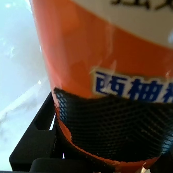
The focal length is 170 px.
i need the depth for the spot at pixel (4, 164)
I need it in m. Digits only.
0.523
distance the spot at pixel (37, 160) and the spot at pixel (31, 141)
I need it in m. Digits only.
0.014
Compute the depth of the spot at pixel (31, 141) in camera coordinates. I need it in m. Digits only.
0.080
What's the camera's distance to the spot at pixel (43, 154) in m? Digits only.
0.074
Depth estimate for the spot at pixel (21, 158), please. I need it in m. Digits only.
0.072
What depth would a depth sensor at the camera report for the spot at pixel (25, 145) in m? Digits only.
0.078
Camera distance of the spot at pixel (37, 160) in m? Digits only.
0.068
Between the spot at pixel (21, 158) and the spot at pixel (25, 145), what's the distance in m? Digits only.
0.007
